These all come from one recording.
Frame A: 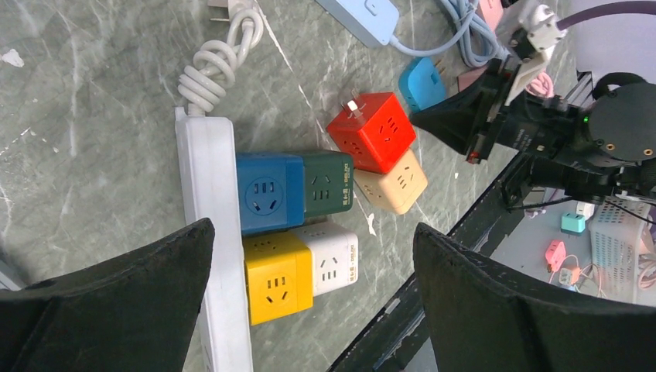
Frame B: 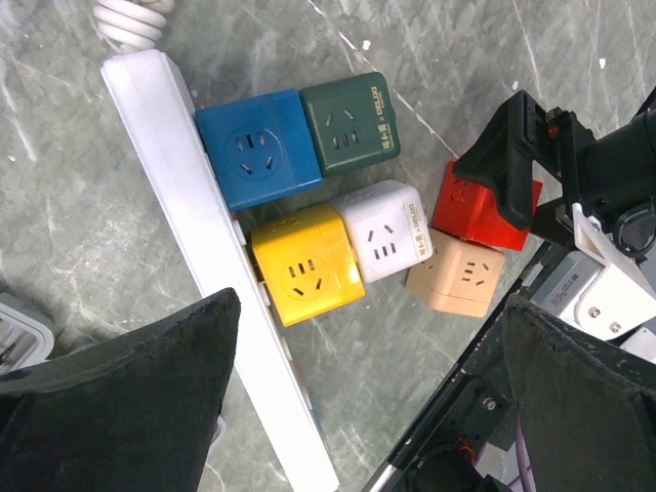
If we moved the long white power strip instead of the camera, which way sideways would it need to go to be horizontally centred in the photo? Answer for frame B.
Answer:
right
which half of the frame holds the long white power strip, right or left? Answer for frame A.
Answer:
left
